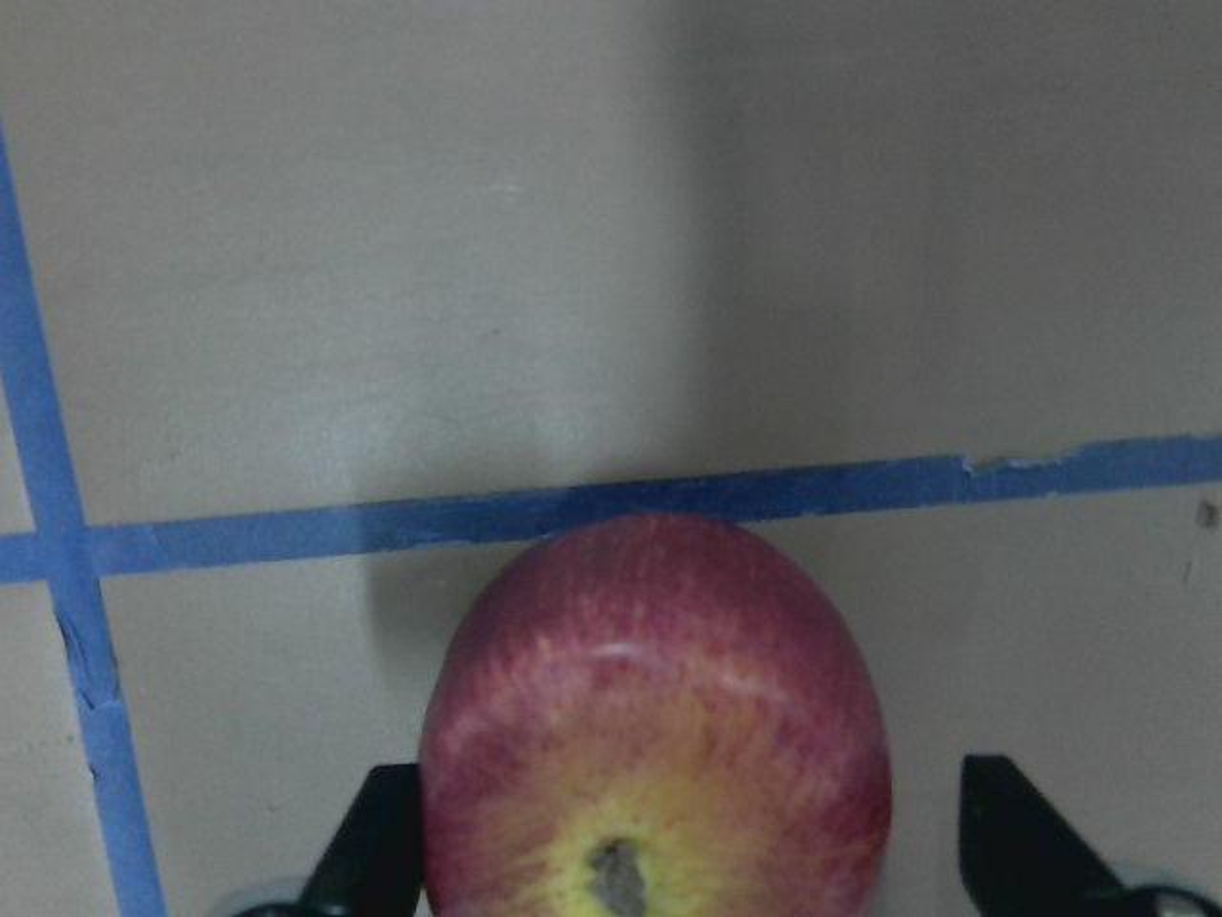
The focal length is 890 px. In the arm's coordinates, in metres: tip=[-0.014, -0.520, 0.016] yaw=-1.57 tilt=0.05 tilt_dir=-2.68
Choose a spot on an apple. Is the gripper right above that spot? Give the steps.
Apple: pixel (655, 744)
Going straight down, the gripper lands at: (676, 735)
Error right in the picture ≈ -0.007 m
Error up in the picture ≈ 0.027 m
Picture right, in the arm's axes = (cos(yaw), sin(yaw)) = (cos(-1.57), sin(-1.57)) = (0.001, -1.000)
Picture up, in the arm's axes = (-sin(yaw), cos(yaw)) = (1.000, 0.001)
Move = error right × picture right + error up × picture up = -0.007 × (0.001, -1.000) + 0.027 × (1.000, 0.001) = (0.027, 0.007) m
New position = tip + move = (-0.014, -0.520) + (0.027, 0.007) = (0.013, -0.513) m
Distance to move = √(0.027² + 0.007²) = 0.028 m
Lined up (within 0.02 m)? 0.028 ≥ 0.02, so no
